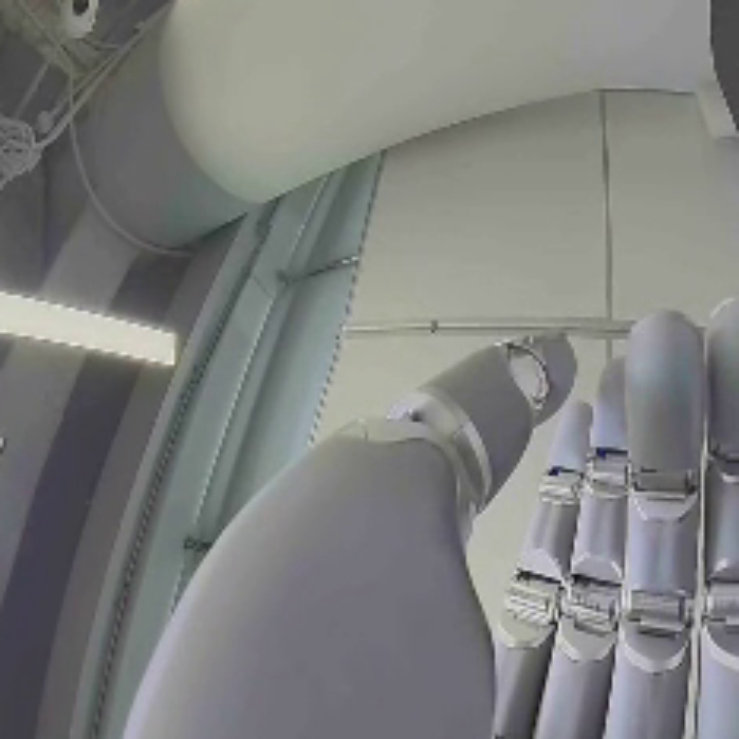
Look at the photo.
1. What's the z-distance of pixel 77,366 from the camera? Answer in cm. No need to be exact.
Close to 156 centimetres.
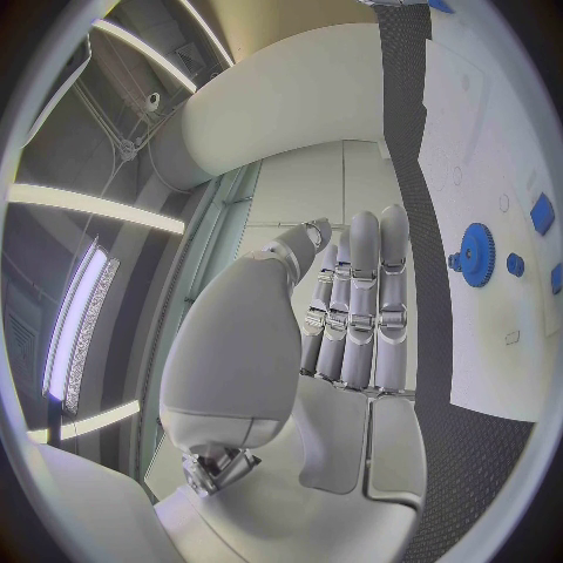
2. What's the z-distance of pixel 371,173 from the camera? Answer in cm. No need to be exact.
Close to 113 centimetres.
